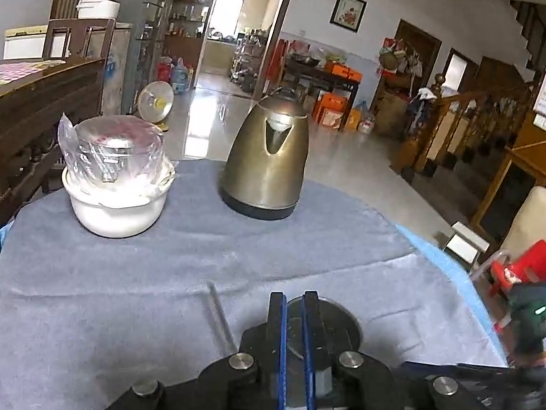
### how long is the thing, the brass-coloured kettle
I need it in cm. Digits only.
27.7

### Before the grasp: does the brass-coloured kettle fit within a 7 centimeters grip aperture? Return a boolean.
false

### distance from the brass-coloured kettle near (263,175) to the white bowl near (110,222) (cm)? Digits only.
31.0

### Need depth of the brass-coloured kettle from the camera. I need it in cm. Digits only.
61.5

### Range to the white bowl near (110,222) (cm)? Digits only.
45.6

